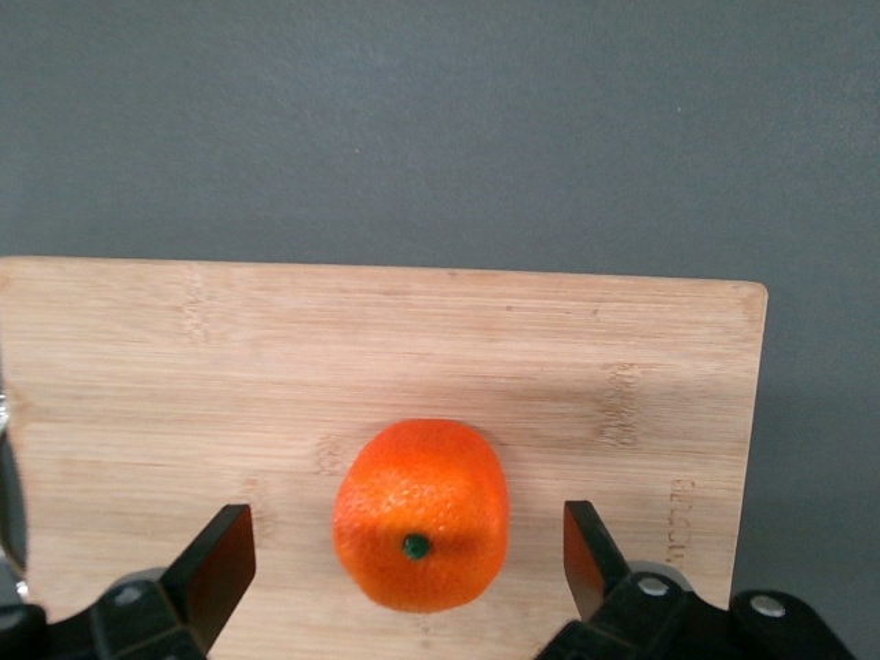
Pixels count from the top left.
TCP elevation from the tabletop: 8 centimeters
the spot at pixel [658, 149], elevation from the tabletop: 0 centimeters
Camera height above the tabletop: 23 centimeters
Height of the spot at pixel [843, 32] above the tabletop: 0 centimeters
